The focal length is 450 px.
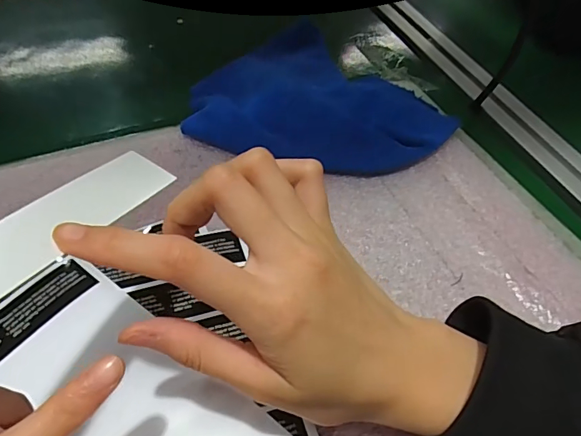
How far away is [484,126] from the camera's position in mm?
390

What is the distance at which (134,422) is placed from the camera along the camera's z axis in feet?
0.672

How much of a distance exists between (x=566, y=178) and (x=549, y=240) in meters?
0.081

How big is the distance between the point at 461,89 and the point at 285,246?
0.321m

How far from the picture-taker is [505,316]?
0.205 meters

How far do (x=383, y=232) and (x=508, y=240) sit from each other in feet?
0.266

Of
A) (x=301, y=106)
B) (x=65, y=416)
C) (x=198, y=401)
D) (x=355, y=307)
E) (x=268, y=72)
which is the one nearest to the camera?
(x=65, y=416)

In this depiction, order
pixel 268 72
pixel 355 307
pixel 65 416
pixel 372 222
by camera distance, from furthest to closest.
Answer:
1. pixel 268 72
2. pixel 372 222
3. pixel 355 307
4. pixel 65 416

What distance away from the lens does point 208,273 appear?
0.143 meters

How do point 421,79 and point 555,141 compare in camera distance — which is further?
point 421,79

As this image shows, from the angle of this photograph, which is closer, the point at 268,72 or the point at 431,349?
the point at 431,349

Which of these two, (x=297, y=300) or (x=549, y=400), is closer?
(x=297, y=300)

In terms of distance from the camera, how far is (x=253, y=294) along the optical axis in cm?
14.9

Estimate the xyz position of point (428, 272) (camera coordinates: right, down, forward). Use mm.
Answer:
(86, 34, 279)

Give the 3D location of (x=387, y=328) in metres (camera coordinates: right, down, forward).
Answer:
(0.040, 0.046, 0.185)

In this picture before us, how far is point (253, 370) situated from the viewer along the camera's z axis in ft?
0.540

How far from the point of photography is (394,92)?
1.235 feet

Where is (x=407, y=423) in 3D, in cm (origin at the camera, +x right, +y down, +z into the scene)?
(4.7, 8.3, 18.0)

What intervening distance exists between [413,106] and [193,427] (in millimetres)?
286

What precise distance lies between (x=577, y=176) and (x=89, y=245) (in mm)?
356

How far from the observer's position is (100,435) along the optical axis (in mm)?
201

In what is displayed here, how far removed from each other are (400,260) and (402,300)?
1.10 inches

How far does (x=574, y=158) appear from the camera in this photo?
0.361m
